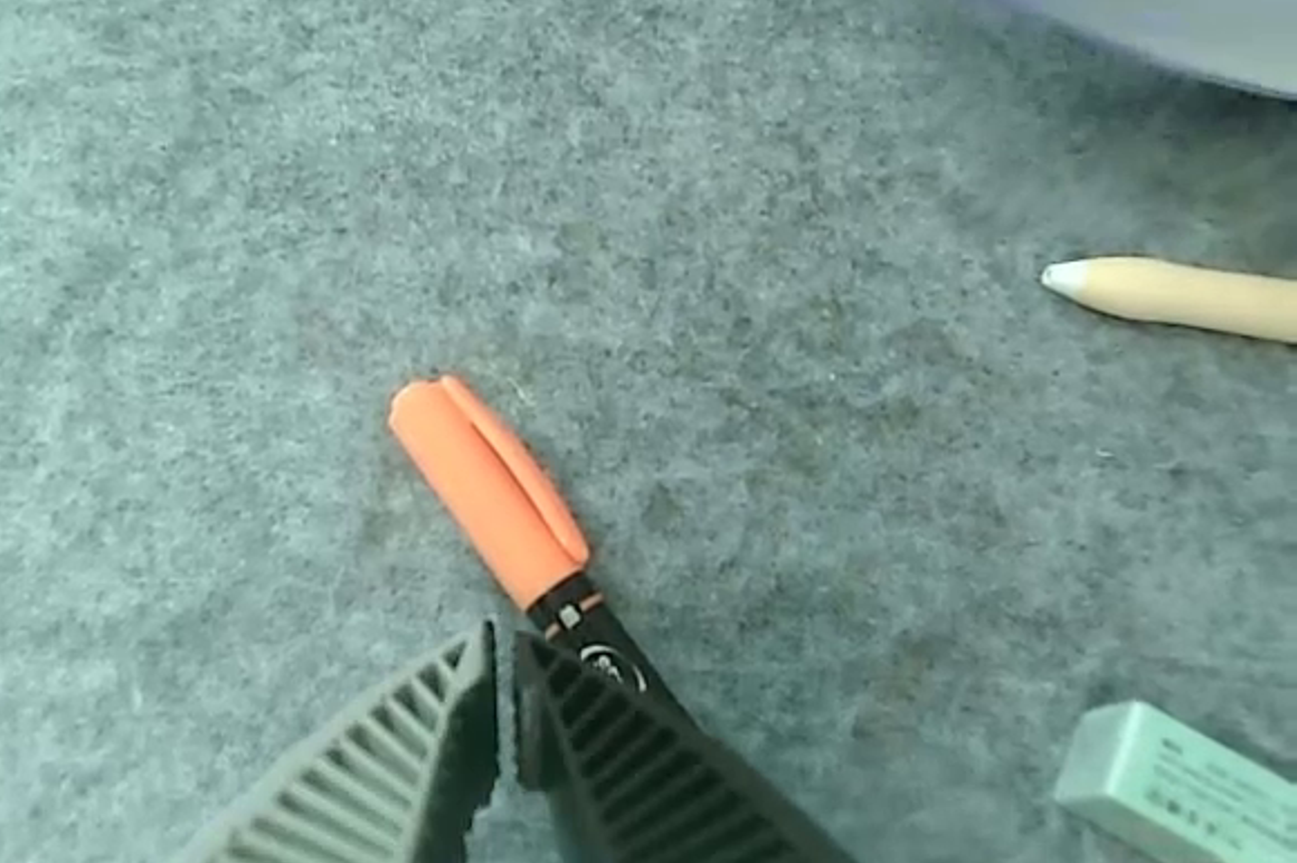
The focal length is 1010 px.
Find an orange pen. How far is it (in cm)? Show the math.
Pixel: (508, 508)
Edges: (496, 578), (576, 521)
Size in the image = √((576 − 496)² + (578 − 521)²) = 98 px
Physical size ≈ 1.5 cm
Depth = focal length × physical size ÷ size in the image = 1010 × 1.5 ÷ 98 = 15.5 cm
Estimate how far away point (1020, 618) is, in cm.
16.6
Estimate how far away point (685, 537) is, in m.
0.166
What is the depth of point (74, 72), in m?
0.189
